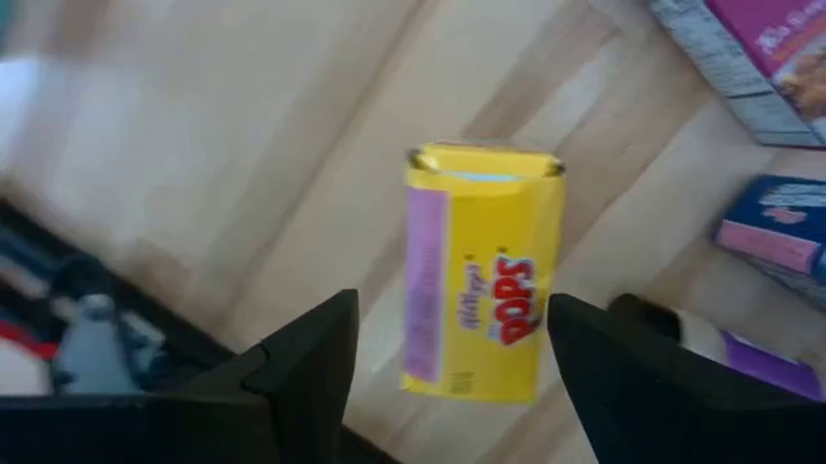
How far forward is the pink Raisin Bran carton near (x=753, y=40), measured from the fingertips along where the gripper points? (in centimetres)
8.0 centimetres
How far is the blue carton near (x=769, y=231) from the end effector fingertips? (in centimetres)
16.1 centimetres
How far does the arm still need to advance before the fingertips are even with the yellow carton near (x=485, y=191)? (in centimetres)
0.6 centimetres
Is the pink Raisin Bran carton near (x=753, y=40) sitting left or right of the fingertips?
right
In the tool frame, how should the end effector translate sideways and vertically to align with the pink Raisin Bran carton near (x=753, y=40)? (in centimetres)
right: 12.0 centimetres, up: 7.2 centimetres
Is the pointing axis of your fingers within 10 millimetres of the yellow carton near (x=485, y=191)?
no
